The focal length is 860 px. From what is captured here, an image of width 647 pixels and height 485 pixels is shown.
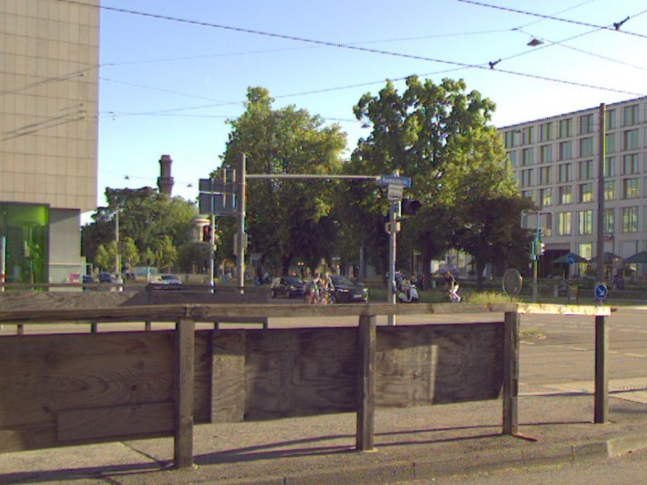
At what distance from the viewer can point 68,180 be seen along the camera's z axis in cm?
3917

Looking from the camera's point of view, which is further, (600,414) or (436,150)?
(436,150)

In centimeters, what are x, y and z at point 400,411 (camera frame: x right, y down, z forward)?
(74, 154, 813)

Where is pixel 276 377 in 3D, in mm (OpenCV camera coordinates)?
(-332, 934, 6185)

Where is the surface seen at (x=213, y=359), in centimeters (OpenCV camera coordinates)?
(-75, 77, 591)

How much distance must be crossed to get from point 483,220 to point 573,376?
49914 mm

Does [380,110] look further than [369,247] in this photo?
No

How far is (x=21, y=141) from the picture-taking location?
126 ft

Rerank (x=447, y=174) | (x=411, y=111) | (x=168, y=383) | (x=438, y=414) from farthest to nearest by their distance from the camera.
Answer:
1. (x=411, y=111)
2. (x=447, y=174)
3. (x=438, y=414)
4. (x=168, y=383)

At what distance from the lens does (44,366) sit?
539 centimetres

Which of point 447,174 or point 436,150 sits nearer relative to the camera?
point 447,174

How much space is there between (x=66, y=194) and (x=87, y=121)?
3.37m

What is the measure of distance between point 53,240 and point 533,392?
32.9 metres

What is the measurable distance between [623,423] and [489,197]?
52861mm

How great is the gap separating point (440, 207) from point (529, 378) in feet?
167

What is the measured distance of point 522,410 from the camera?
827 centimetres

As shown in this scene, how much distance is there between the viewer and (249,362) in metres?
6.08

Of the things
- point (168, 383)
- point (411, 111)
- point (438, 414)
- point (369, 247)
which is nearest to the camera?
point (168, 383)

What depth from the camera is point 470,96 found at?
68349mm

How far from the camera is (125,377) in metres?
5.64

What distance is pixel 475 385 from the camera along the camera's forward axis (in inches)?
277

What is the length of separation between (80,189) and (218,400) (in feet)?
115

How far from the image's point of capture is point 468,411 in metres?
8.12
